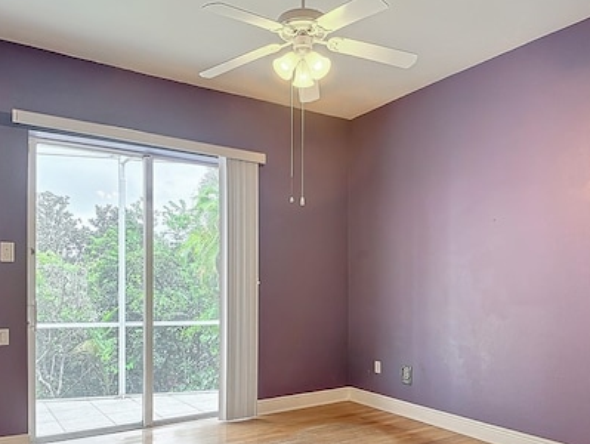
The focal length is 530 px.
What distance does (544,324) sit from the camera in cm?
345

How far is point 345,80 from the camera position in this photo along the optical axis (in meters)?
4.33

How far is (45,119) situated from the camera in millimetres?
3704

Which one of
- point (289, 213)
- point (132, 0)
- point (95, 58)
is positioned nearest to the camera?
point (132, 0)

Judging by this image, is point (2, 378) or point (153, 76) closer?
point (2, 378)

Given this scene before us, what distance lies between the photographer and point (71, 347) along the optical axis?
3.92m

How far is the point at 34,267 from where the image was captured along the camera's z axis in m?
3.67

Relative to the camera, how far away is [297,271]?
16.0 ft

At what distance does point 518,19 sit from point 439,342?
235 centimetres

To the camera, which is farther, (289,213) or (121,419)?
(289,213)

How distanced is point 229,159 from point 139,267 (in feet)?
3.85

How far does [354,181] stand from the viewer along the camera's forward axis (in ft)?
17.0

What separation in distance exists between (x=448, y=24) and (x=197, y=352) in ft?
10.2

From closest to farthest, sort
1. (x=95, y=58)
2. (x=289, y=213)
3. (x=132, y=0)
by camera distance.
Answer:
1. (x=132, y=0)
2. (x=95, y=58)
3. (x=289, y=213)

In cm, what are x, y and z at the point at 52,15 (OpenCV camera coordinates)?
(-146, -123, 331)

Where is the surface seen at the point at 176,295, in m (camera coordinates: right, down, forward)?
(-0.99, 0.62, 4.34)

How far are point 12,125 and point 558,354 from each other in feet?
12.9

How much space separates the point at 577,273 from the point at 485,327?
31.1 inches

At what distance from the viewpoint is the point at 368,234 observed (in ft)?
16.3

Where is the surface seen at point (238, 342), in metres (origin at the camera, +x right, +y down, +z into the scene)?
(-0.48, 1.03, 4.41)

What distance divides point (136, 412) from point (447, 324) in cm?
259

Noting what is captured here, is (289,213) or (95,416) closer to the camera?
(95,416)

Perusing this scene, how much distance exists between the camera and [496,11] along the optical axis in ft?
10.7
